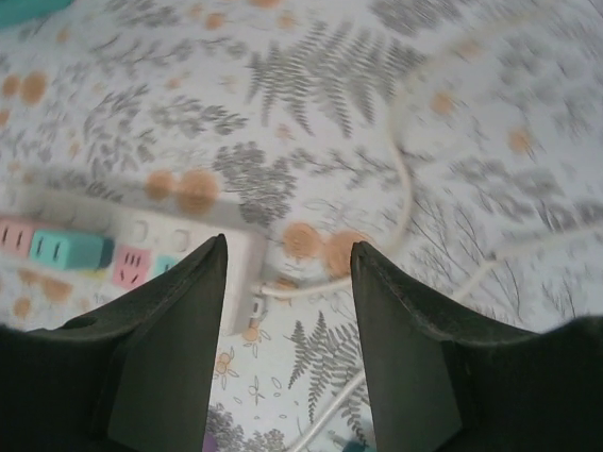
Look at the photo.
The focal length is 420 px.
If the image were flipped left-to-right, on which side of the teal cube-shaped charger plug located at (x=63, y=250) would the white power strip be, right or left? Left
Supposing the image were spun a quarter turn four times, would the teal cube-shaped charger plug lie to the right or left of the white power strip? Left
